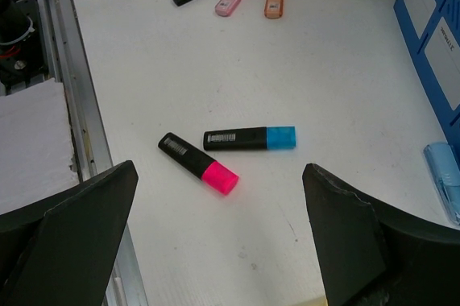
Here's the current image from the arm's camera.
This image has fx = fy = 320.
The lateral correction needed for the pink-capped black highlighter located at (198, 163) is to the left.
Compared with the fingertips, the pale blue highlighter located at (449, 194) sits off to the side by 216 mm right.
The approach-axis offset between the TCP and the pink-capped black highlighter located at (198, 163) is 113 mm.
